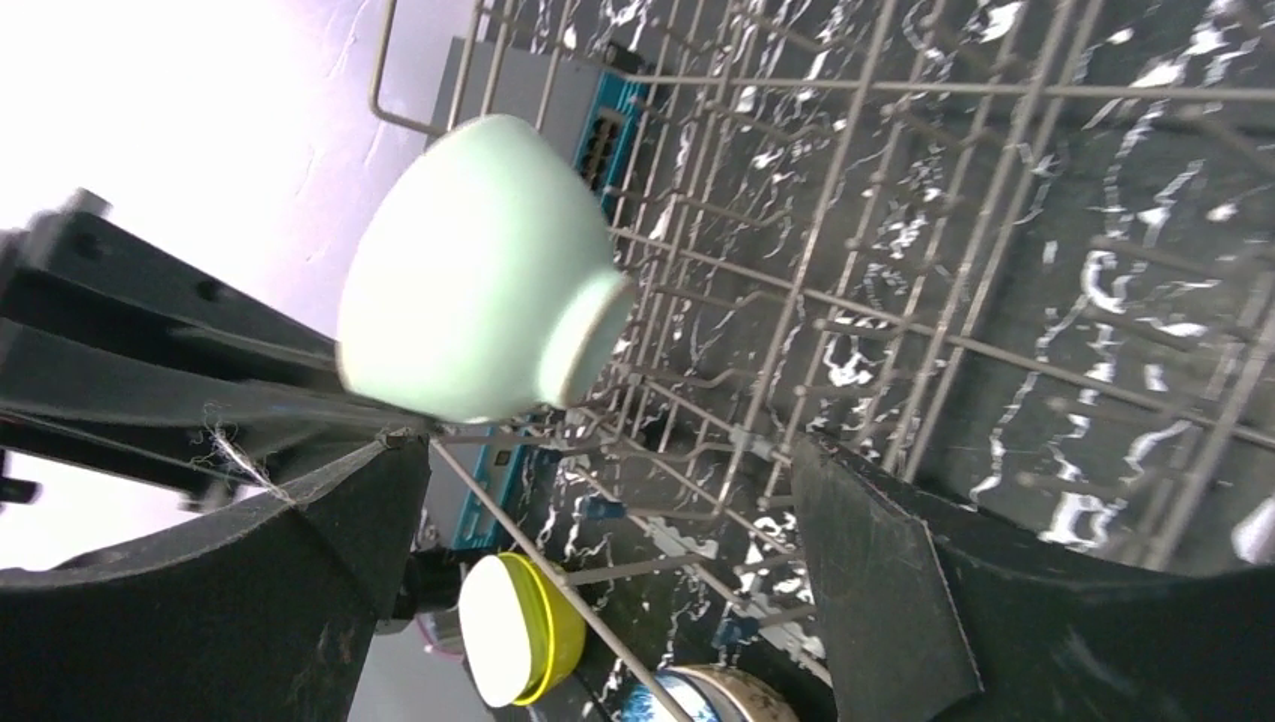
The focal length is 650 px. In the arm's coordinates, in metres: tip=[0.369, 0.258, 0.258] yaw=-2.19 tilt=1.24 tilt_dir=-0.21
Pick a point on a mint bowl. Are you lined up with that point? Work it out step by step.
Mint bowl: at (466, 279)
Going straight down, the gripper lands at: (996, 462)
Error right in the picture: about -0.055 m
Error up in the picture: about 0.052 m
Picture right, in the arm's axes = (cos(yaw), sin(yaw)) = (cos(-2.19), sin(-2.19)) = (-0.580, -0.814)
Picture up, in the arm's axes = (-sin(yaw), cos(yaw)) = (0.814, -0.580)
Move = error right * picture right + error up * picture up = -0.055 * (-0.580, -0.814) + 0.052 * (0.814, -0.580) = (0.074, 0.015) m
Target = tip + move = (0.369, 0.258) + (0.074, 0.015) = (0.443, 0.273) m
Distance to move = sqrt(0.074^2 + 0.015^2) = 0.076 m
Lined up (within 0.02 m)? 0.076 >= 0.02, so no
